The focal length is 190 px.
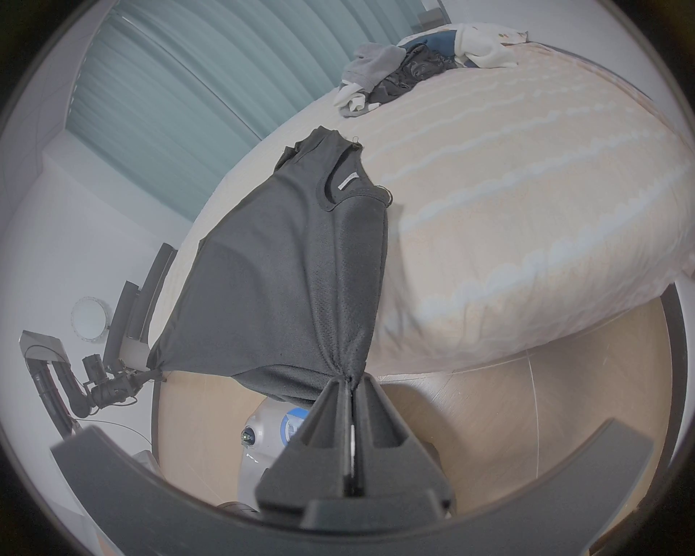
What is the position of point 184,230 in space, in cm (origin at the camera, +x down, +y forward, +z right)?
(-64.3, 200.6, -220.6)

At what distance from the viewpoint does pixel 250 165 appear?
769 millimetres

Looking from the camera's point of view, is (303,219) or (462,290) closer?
(462,290)

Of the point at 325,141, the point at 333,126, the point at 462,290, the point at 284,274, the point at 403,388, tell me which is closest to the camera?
the point at 462,290

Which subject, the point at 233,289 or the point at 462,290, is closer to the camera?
the point at 462,290

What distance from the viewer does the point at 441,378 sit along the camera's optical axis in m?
0.420

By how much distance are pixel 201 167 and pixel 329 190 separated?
222.3 centimetres

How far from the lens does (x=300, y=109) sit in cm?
120.1

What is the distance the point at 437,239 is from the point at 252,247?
273 mm

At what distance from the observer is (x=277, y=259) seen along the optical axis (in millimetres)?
239

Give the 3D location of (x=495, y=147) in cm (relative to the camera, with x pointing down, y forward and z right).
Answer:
(-13.7, 14.0, 15.6)

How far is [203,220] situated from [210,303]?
2.568 feet

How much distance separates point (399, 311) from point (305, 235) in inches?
5.69

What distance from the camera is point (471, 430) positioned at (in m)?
0.312

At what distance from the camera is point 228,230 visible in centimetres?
40.0

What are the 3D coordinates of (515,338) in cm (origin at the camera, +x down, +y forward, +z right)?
(5.5, 13.1, 15.4)

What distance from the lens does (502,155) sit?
5.20 inches

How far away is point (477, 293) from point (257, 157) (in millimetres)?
1062

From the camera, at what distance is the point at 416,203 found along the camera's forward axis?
0.162 meters

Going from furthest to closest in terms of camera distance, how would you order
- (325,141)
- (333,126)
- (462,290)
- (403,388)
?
(403,388) > (333,126) > (325,141) > (462,290)

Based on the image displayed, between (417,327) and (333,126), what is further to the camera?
(333,126)

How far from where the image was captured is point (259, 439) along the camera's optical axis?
0.312m

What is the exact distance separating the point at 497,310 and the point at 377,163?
0.721 ft
